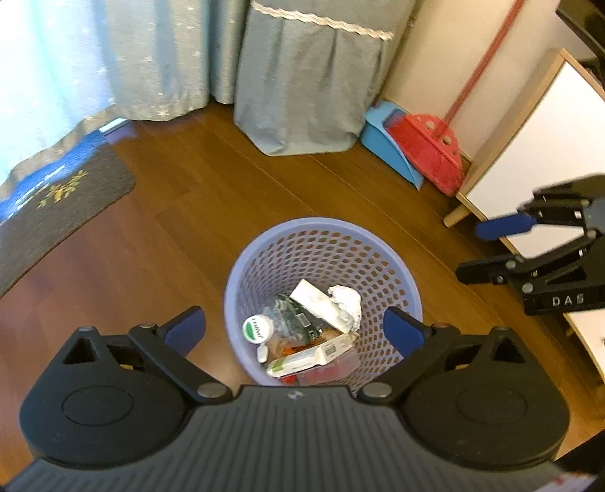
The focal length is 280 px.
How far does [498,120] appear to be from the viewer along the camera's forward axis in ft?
2.06

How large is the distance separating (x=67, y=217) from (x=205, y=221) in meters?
0.36

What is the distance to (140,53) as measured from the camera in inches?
18.50

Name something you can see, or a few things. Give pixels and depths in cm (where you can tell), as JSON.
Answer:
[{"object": "lavender perforated basket", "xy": [321, 222], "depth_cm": 36.1}, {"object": "white cabinet", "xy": [536, 151]}, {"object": "white-green cap", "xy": [258, 329], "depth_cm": 29.7}, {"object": "crumpled white paper wad", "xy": [346, 299], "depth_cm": 41.9}, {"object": "red broom", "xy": [427, 151], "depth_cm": 75.0}, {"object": "flat carton", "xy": [314, 355], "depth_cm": 30.5}]

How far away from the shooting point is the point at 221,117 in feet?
2.50

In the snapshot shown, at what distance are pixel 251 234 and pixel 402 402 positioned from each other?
543mm

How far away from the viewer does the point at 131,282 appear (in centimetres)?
48.3

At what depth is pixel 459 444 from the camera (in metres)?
0.04

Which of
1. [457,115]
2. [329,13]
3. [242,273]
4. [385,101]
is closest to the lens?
[242,273]

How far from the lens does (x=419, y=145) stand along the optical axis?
76.0cm

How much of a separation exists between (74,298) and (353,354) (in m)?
0.54

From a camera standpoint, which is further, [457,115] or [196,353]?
[457,115]

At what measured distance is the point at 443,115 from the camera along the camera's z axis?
771mm

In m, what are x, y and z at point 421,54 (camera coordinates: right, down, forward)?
(0.389, -0.636, 0.684)

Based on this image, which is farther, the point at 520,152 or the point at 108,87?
the point at 108,87

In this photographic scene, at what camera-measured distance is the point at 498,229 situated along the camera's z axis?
186 millimetres

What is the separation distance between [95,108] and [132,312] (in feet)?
1.87

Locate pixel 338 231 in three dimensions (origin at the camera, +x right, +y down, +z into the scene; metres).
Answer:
(0.050, -0.028, 0.368)
